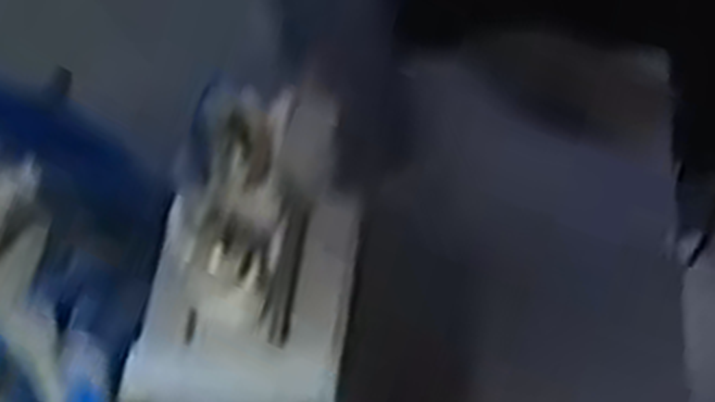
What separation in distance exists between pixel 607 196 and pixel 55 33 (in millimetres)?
338

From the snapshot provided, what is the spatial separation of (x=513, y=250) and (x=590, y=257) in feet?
0.09

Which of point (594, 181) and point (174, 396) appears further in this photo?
point (594, 181)

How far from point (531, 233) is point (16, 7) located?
335 millimetres

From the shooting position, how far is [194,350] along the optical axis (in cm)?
29.6

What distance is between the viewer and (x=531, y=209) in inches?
20.63

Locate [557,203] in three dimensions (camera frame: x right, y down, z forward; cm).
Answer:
(7.3, 0.1, 52.4)

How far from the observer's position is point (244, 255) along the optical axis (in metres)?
0.29

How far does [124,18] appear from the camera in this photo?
727 mm

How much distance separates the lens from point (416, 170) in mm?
524

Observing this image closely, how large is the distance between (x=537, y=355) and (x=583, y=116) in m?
0.10

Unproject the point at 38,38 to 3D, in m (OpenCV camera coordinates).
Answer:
(-0.161, -0.082, 0.749)

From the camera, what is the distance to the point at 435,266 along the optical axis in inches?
20.25

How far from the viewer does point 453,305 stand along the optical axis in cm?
50.7

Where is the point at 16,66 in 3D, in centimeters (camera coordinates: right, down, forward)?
(-17.4, -6.9, 75.9)

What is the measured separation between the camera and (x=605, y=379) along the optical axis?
0.49 metres

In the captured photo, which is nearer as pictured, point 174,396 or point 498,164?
point 174,396

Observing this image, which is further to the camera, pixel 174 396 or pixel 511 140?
pixel 511 140

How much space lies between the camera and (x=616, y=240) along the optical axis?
1.696 ft

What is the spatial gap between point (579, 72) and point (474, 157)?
5.8 cm

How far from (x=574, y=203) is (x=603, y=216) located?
0.038ft
